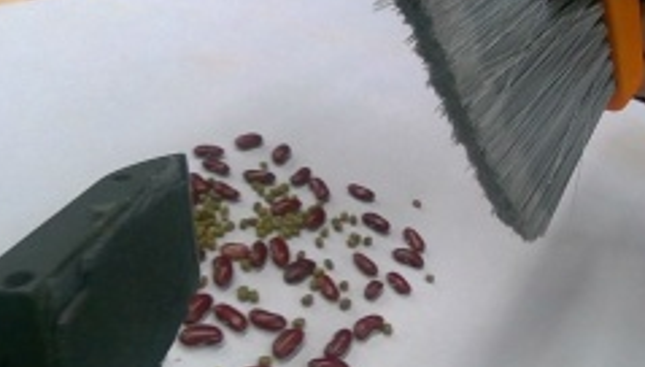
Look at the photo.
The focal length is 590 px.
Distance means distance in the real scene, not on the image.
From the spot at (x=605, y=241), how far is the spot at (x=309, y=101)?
20.8 cm.
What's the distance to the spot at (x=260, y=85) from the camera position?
40.2 cm.
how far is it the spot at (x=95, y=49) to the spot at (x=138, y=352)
35.8 cm.
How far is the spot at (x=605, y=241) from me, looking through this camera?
32.8 cm.
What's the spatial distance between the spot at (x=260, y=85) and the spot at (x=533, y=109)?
25.9 cm.
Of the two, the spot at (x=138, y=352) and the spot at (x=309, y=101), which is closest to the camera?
The spot at (x=138, y=352).
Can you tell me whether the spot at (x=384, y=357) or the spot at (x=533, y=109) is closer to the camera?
The spot at (x=533, y=109).
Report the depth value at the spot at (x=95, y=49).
40.1 cm.
